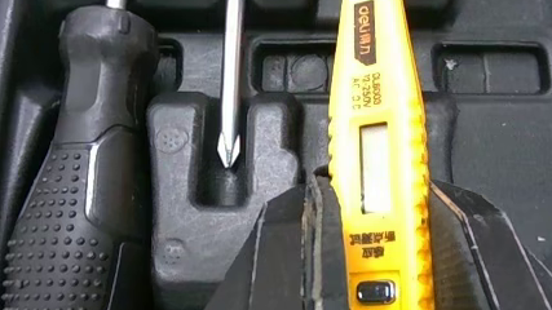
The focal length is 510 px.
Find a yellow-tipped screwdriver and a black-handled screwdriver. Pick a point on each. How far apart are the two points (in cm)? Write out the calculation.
Yellow-tipped screwdriver: at (379, 169), depth ~ 9.5 cm
Black-handled screwdriver: at (78, 274), depth ~ 9.3 cm
Gap across the image ~ 5.9 cm
Depth gap = 9.5 - 9.3 = 0.2 cm
Total distance = sqrt(gap across the image**2 + depth gap**2) = sqrt(5.9**2 + 0.2**2) = 5.9 cm
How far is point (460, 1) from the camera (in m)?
0.13
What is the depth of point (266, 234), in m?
0.07
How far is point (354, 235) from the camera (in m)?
0.09
